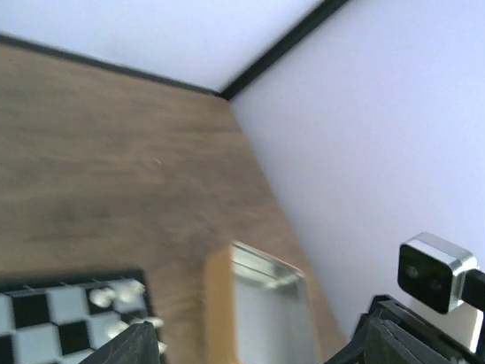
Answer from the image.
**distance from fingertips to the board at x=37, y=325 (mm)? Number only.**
294

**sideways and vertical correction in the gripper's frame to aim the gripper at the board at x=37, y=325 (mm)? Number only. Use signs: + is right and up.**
-198, -145

